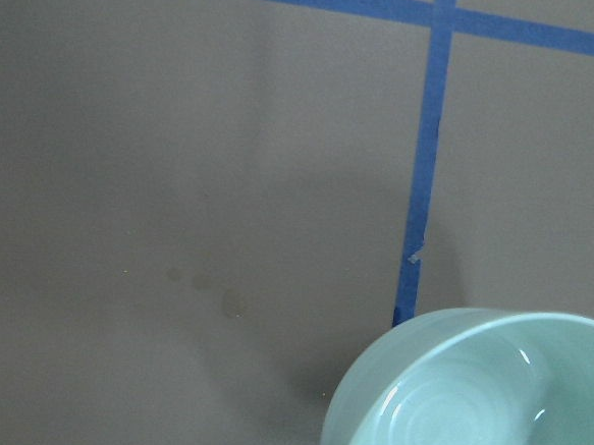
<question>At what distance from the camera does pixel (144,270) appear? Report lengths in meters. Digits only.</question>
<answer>0.188</answer>
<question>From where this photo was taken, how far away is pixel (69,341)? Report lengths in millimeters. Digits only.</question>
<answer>187</answer>
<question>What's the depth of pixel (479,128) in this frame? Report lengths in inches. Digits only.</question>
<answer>8.2</answer>
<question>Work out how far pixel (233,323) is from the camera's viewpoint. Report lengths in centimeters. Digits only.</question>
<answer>19.7</answer>
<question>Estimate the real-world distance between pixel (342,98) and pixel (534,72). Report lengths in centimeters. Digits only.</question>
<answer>8.7</answer>
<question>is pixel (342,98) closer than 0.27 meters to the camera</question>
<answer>Yes.</answer>
